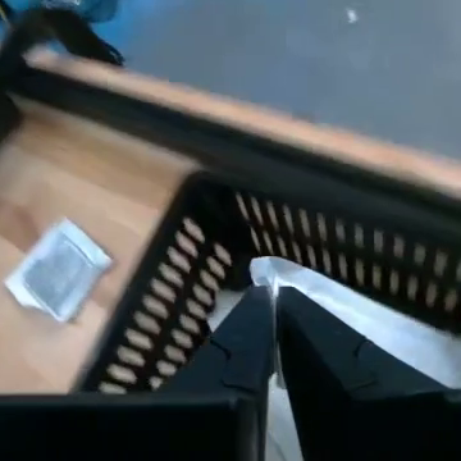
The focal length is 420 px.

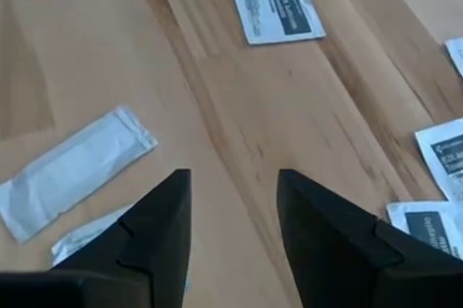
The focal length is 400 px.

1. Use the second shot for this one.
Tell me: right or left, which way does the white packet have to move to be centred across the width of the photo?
right
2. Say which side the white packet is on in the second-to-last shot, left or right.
left
